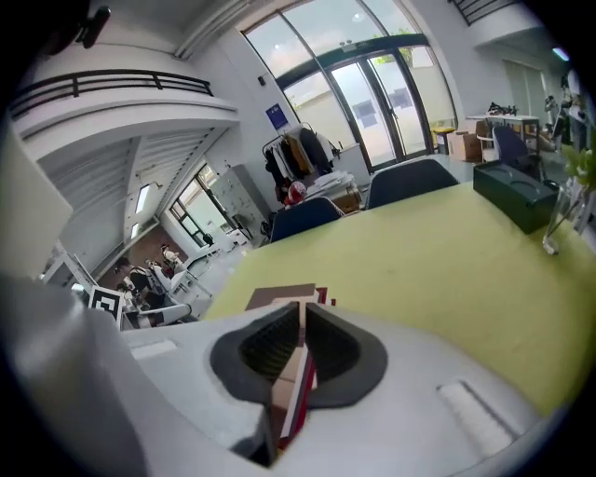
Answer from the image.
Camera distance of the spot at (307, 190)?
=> The camera is 2.218 m from the spot at (307, 190).
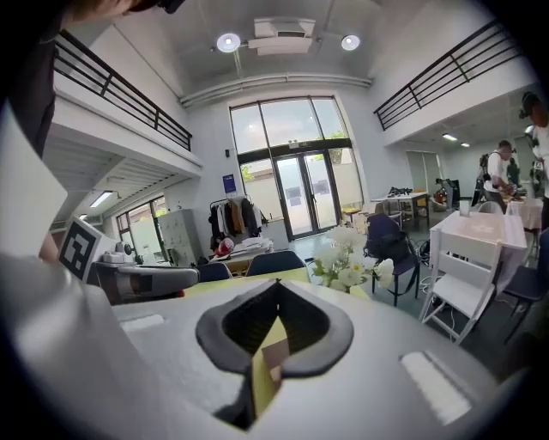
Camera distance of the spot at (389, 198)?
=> The camera is 2.648 m from the spot at (389, 198).
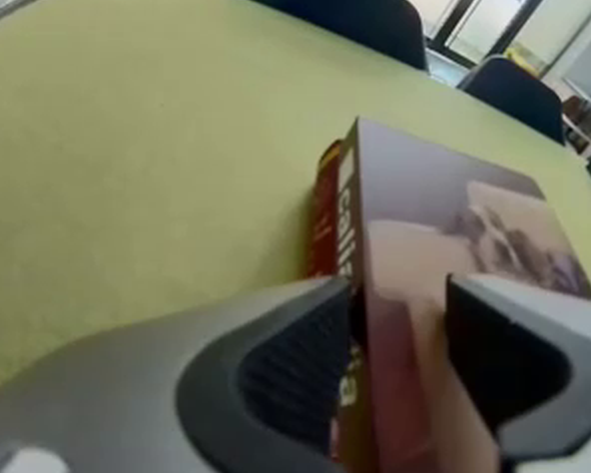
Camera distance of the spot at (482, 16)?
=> The camera is 2.319 m from the spot at (482, 16).
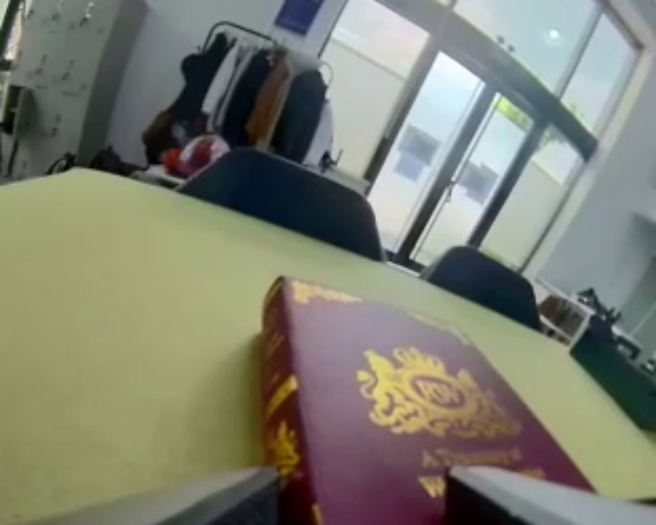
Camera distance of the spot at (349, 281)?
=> The camera is 0.412 m from the spot at (349, 281).
